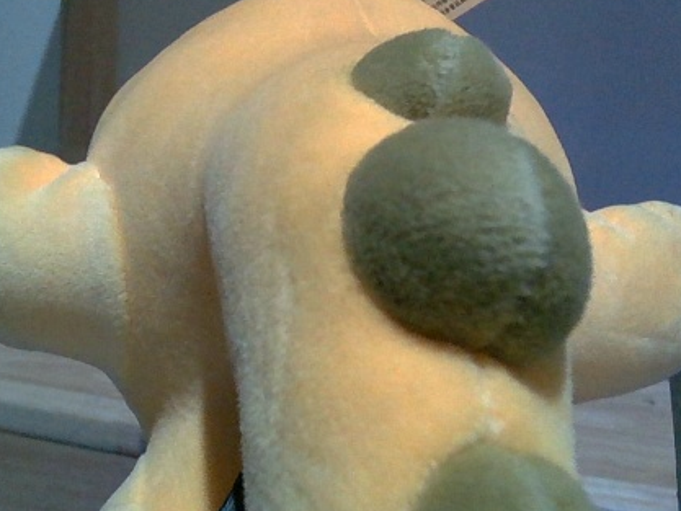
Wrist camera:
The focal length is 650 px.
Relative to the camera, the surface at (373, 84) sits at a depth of 70 millimeters.
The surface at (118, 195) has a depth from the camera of 125 millimeters.
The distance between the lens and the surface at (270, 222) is 67 millimeters.
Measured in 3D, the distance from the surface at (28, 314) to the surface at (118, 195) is 30 millimeters.
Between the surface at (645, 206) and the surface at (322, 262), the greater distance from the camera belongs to the surface at (645, 206).
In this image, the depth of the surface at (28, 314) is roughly 127 millimeters.
